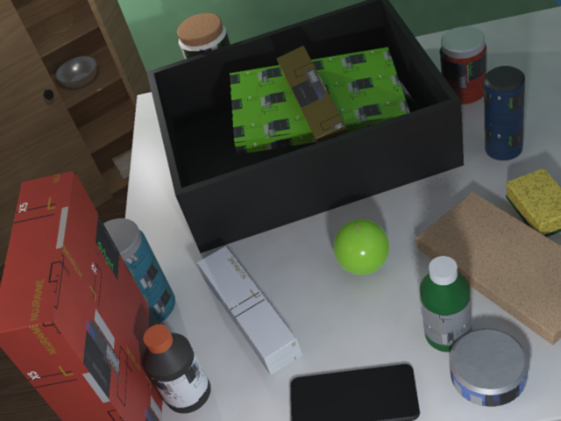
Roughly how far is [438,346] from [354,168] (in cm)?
28.0

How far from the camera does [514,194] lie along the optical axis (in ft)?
3.36

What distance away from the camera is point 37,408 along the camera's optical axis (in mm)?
1930

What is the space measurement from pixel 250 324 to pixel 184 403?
0.12 meters

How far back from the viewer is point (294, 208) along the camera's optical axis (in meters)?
1.09

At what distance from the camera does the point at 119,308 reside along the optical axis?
0.86 metres

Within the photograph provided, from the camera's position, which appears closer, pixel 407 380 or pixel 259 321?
pixel 407 380

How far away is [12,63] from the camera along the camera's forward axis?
6.529 ft

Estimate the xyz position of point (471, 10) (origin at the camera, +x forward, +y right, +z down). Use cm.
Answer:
(149.5, 36.9, -38.7)

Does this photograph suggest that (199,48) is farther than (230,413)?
Yes

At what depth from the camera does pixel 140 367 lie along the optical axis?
889 mm

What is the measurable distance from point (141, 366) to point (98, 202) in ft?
5.11

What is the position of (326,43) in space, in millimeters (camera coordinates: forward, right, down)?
(1264, 75, -273)

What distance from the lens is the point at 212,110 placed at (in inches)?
51.06

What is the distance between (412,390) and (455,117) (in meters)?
0.38

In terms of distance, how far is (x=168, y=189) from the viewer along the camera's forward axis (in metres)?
1.21

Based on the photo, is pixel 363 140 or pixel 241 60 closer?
pixel 363 140
